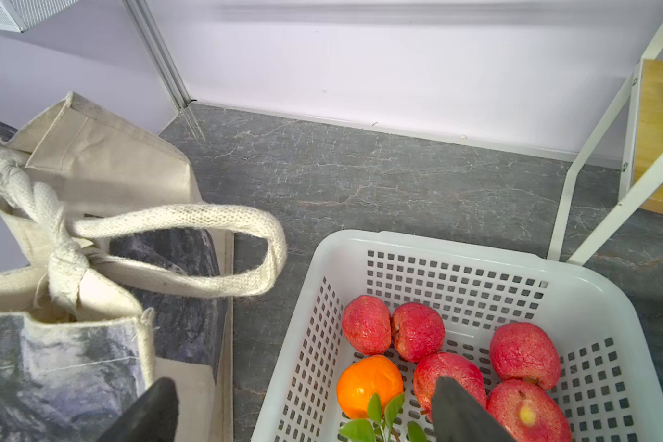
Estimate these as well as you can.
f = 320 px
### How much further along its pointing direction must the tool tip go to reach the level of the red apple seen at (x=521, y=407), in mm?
106 mm forward.

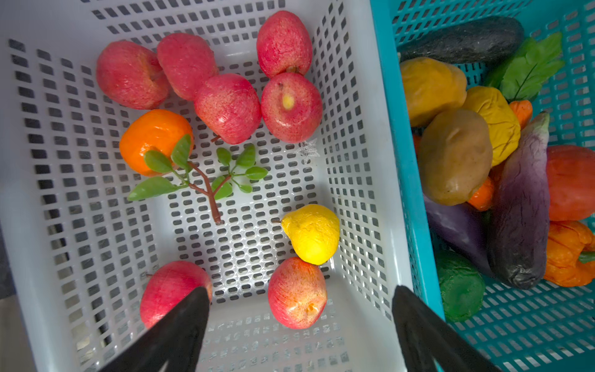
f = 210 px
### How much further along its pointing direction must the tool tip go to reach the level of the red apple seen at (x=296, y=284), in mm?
70 mm forward.

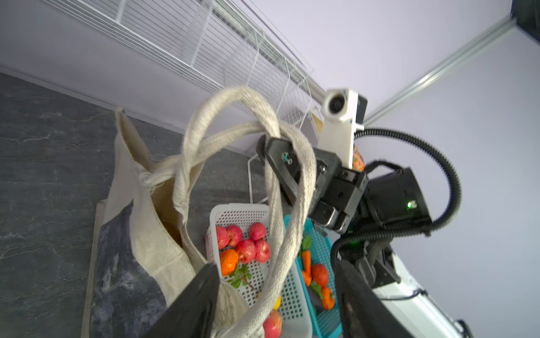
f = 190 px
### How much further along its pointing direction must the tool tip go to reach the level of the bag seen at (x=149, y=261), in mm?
84 mm forward.

